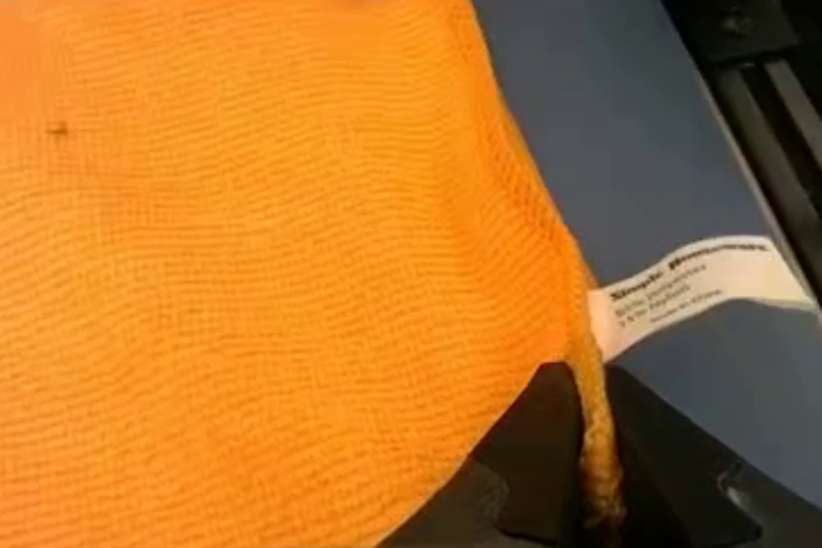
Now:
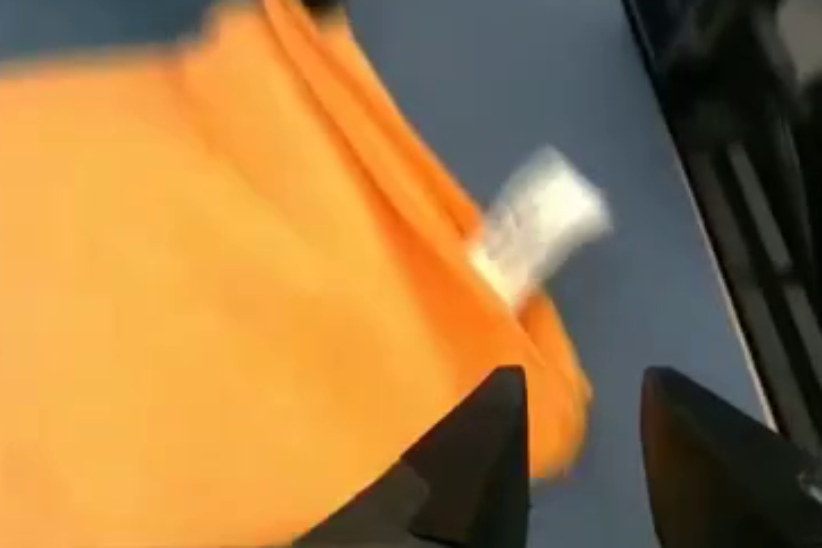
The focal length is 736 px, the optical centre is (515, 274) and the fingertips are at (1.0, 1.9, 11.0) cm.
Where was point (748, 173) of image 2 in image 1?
[800, 100]
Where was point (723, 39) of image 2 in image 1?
out of view
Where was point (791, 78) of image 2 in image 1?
out of view
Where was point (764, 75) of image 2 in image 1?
out of view
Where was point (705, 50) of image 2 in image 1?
out of view
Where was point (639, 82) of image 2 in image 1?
out of view
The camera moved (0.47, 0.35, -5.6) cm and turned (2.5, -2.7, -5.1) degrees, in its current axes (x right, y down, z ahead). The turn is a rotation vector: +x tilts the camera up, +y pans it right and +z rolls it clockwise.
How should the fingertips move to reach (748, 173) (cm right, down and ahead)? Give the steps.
Same point in image 1: (800, 100)
Lens distortion: small
Corrected for the turn = (800, 100) rotated by (-2.5, 2.7, 5.1) degrees = (851, 158)
Shift in x = 851 - 748 = 103 px
Pixels from centre = 851 - 515 = 336 px
Depth = (focal length × move right - pixels from centre × move ahead) / shift = (736 × 0.47 - 336 × (-5.6)) / 103 = (345.92 - (-1881.6)) / 103 = 2227.52 / 103 = 21.6 cm
Right of the camera = (x - centre x) × depth / focal length = (748 - 515) × 21.6 / 736 = 6.8 cm
Down from the camera = (y - centre y) × depth / focal length = (173 - 274) × 21.6 / 736 = -3.0 cm
Offset = (right, down, depth) - fingertips = (6.8, -3.0, 21.6) - (1.0, 1.9, 11.0) = (5.8, -4.9, 10.6) cm
Would closing now pinch that exact spot? no
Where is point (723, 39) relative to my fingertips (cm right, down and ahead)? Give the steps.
Same point in image 1: out of view, so can't triangulate
Depth ≈ 20.5 cm
Right of the camera = (x - centre x) × depth / focal length = (723 - 515) × 20.5 / 736 = 5.8 cm
Down from the camera = (y - centre y) × depth / focal length = (39 - 274) × 20.5 / 736 = -6.5 cm
Offset = (right, down, depth) - fingertips = (5.8, -6.5, 20.5) - (1.0, 1.9, 11.0) = (4.8, -8.4, 9.5) cm
Would closing now pinch that exact spot? no
